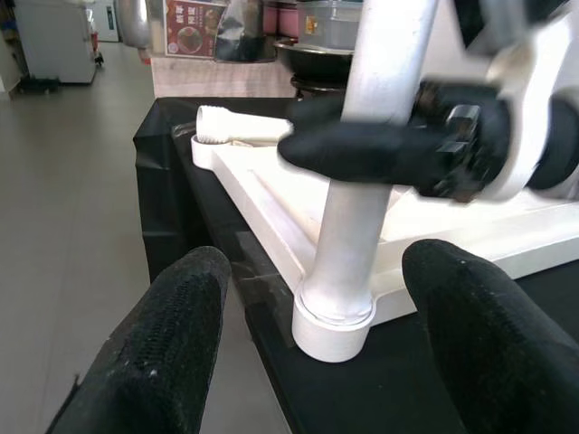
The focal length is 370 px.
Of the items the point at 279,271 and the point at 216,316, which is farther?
the point at 279,271

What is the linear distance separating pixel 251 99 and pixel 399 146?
750 mm

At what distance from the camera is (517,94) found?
152 mm

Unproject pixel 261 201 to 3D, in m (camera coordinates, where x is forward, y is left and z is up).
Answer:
(0.379, 0.034, 0.017)

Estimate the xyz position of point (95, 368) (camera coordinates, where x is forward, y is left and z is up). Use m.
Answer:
(0.061, 0.033, -0.025)

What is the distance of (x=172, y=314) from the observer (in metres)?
0.068

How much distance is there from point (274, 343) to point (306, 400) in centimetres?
4.8

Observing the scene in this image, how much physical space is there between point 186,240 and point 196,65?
681mm

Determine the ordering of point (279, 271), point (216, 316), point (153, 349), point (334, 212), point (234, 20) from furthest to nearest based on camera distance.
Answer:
point (234, 20)
point (279, 271)
point (334, 212)
point (216, 316)
point (153, 349)

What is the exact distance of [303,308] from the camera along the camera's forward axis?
0.827 feet

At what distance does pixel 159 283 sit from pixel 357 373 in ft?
0.648

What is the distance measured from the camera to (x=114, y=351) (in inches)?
2.44

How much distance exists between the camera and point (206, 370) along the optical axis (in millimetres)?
74

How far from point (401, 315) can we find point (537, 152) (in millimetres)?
169

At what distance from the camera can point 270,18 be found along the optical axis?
136.9 centimetres

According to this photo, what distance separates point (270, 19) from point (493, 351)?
1.516 metres

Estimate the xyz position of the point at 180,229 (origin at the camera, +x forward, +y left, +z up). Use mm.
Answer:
(939, 291, -30)

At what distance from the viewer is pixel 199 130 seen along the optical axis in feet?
1.644

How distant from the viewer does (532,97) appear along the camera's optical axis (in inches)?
5.82

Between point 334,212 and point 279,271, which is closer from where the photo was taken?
point 334,212

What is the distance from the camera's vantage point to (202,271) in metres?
0.085

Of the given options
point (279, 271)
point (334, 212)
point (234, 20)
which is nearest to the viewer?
point (334, 212)

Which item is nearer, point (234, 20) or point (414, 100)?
point (414, 100)
